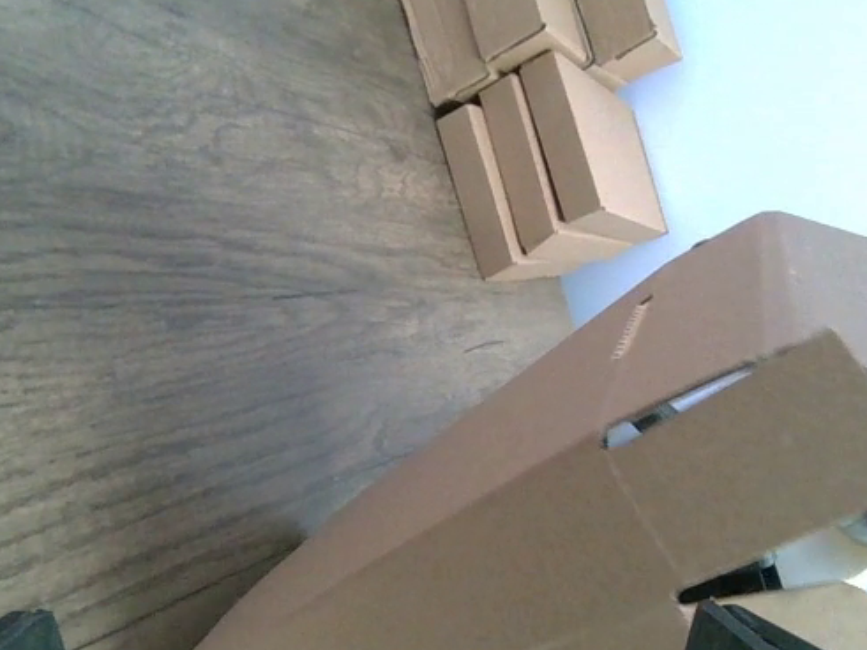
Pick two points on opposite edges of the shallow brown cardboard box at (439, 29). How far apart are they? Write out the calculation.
True size ≈ 4.8 cm
Endpoints: (411, 38), (469, 21)
Size in pixels = sqrt((469 - 411)^2 + (38 - 21)^2) = 60 px
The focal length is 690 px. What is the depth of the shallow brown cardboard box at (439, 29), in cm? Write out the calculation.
Distance from the camera = focal length * true size / size in pixels = 690 * 4.8 / 60 = 55.2 cm
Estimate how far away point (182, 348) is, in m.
0.310
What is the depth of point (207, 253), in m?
0.335
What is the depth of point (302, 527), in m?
0.344
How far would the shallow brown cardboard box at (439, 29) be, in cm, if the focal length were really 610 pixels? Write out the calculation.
Distance from the camera = focal length * true size / size in pixels = 610 * 4.8 / 60 = 48.8 cm
